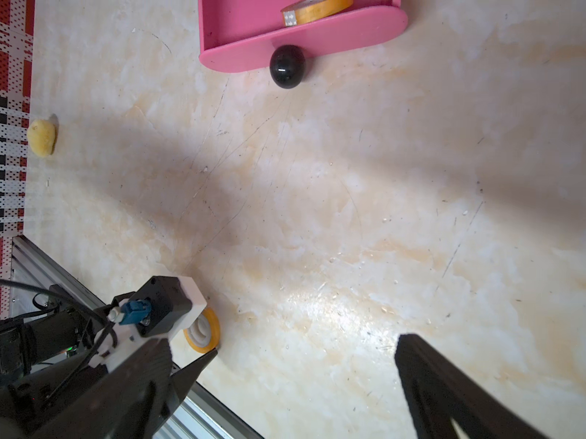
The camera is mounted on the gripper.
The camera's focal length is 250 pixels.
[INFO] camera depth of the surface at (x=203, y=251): 29 cm
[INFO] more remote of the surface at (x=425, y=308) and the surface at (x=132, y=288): the surface at (x=132, y=288)
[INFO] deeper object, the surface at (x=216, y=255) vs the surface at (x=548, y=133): the surface at (x=216, y=255)
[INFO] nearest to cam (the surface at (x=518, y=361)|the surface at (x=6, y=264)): the surface at (x=518, y=361)
